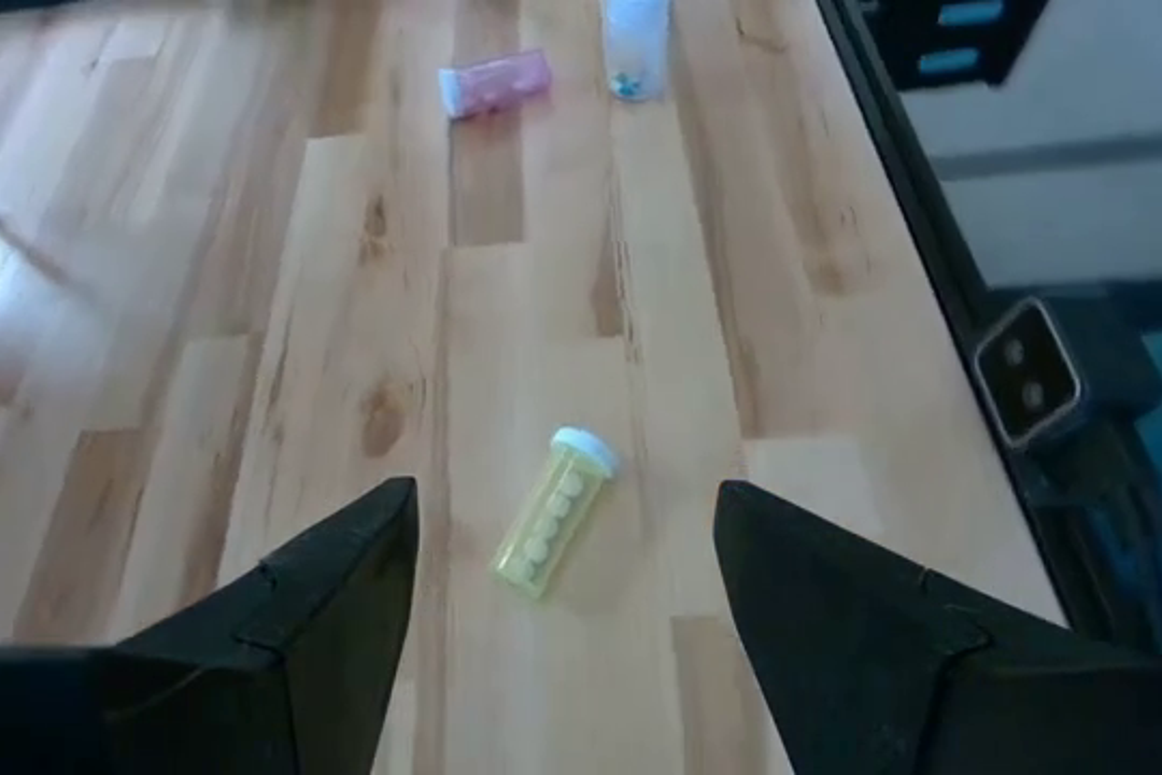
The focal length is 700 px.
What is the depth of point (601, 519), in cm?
27.8
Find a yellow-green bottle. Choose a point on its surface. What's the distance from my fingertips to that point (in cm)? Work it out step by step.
Where the fingertips would meet: at (581, 515), depth: about 11.0 cm
Yellow-green bottle: at (551, 513), depth: about 28.2 cm
Forward = object depth - fingertip depth = 28.2 - 11.0 = 17.2 cm
Right of the fingertips: about 0.4 cm
Down from the fingertips: about 2.9 cm
Distance = sqrt(forward^2 + right^2 + down^2) = sqrt(17.2^2 + 0.4^2 + 2.9^2) = 17.4 cm
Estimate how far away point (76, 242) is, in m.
0.404
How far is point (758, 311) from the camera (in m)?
0.316
